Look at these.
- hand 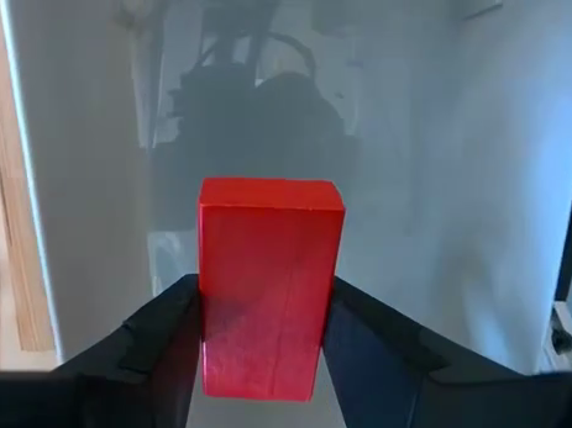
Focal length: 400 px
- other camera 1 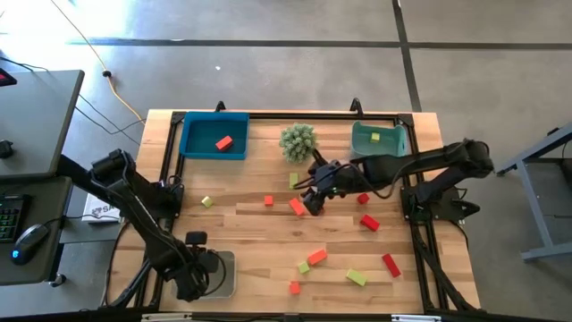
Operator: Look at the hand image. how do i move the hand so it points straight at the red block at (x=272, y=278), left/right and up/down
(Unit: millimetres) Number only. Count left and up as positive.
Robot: 0, 13
